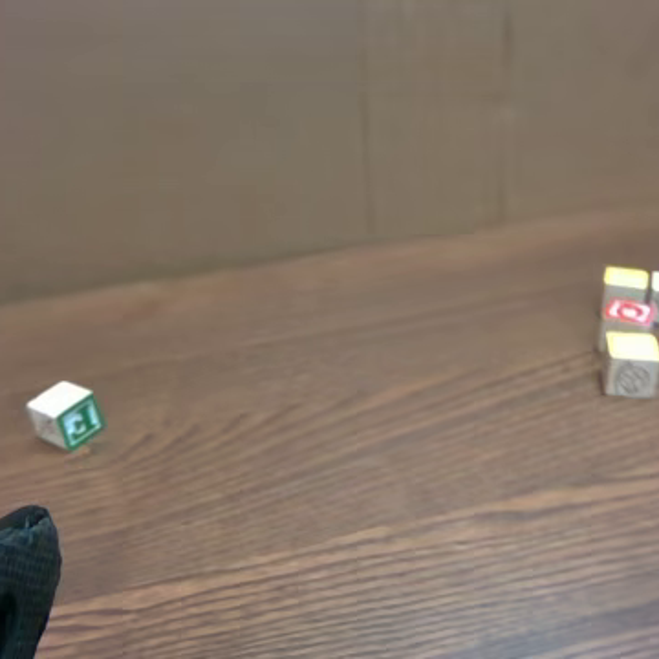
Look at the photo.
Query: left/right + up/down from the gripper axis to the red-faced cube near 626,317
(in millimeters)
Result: The alignment correction needed for the red-faced cube near 626,317 in the gripper's own frame is 184 millimeters to the right and 98 millimeters down.
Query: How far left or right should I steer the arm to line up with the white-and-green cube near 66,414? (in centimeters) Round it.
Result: 18 centimeters to the left, roughly.
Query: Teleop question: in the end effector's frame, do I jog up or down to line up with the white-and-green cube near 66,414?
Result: It's down.
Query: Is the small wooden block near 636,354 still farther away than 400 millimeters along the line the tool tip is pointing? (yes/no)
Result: No
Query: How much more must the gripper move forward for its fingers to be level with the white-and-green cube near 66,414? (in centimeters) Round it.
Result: Around 23 centimeters to go.
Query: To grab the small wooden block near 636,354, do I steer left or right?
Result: Confirmed: right.
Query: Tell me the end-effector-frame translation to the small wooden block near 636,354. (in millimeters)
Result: The gripper should go 172 millimeters to the right, 103 millimeters down and 255 millimeters forward.
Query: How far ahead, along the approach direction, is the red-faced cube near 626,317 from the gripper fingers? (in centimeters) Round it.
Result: Close to 30 centimeters.
